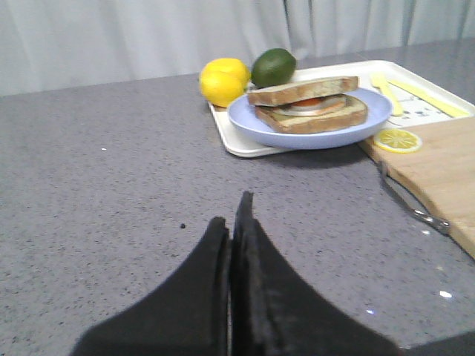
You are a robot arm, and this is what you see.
**Question:** If the camera pans right, will the sandwich drift toward the middle of the frame?
**Answer:** yes

**Question:** Measuring each object's horizontal distance from the right edge of the image, which is closer, the sandwich or the whole lemon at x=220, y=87?
**Answer:** the sandwich

